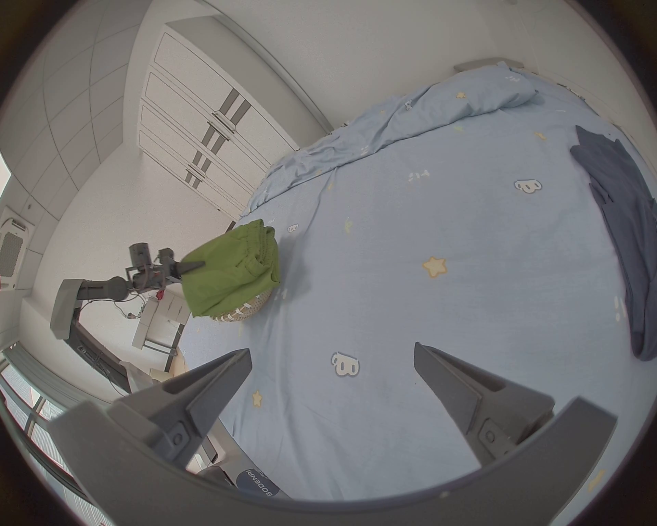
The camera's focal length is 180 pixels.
- nearer to lens (the point at (204,220) / the point at (350,132)): the point at (350,132)
- Distance (the point at (339,307), the point at (331,111)): 167.4 cm
- the point at (231,309) camera distance: 37.5 cm
- which farther the point at (198,282) vs the point at (477,261): the point at (198,282)
- distance camera to the point at (339,307): 30.8 cm
- depth to the point at (331,111): 124.1 cm
- range the point at (477,261) to the point at (204,220): 270.8 cm
